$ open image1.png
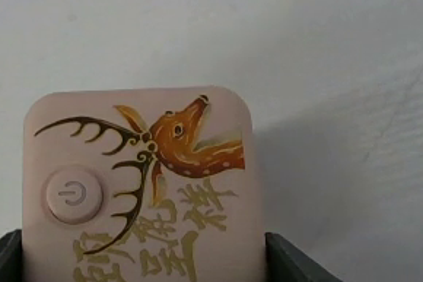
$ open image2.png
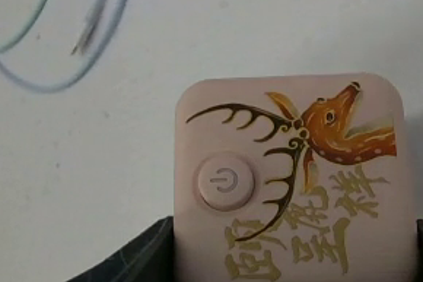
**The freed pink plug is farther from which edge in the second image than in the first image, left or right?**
left

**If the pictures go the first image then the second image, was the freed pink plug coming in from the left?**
yes

